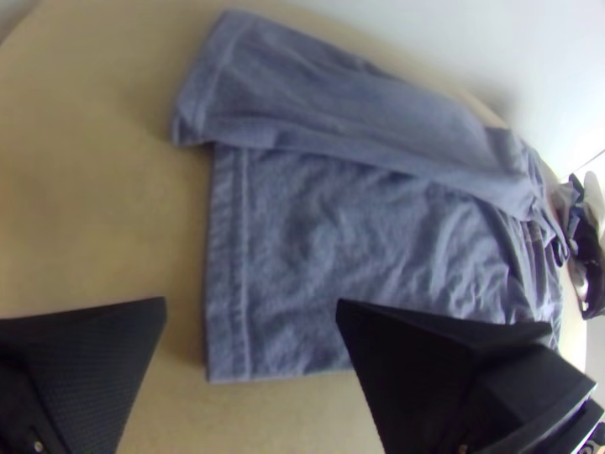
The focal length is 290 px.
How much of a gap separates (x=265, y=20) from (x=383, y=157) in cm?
18.0

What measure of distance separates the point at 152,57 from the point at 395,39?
0.460 m

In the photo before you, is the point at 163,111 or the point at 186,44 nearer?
the point at 163,111

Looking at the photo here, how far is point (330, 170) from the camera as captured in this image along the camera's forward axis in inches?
8.07

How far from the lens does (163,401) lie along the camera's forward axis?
11.7 cm

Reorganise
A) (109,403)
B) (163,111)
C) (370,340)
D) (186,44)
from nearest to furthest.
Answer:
(109,403)
(370,340)
(163,111)
(186,44)

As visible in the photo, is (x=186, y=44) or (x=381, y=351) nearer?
(x=381, y=351)

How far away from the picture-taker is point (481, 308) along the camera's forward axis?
231 millimetres

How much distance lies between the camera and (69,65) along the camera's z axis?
0.498 ft

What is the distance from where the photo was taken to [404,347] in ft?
0.221

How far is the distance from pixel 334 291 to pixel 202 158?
0.116 meters

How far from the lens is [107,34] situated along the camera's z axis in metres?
0.176

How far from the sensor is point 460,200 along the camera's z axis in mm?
264

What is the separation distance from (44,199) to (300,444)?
0.213 m

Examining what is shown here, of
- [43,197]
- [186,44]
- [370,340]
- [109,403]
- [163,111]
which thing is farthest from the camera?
[186,44]

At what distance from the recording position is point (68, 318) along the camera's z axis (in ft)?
0.166

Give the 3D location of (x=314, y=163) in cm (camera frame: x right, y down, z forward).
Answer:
(0.9, -4.4, 20.1)

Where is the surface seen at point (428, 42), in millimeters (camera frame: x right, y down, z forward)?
(264, -355, 447)

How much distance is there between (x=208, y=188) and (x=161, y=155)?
0.125 ft

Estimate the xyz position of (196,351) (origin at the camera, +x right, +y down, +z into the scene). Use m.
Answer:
(-0.053, 0.065, 0.133)

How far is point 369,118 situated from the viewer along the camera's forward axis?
23.9 centimetres

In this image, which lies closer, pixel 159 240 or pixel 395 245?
pixel 159 240

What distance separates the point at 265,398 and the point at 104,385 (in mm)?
105
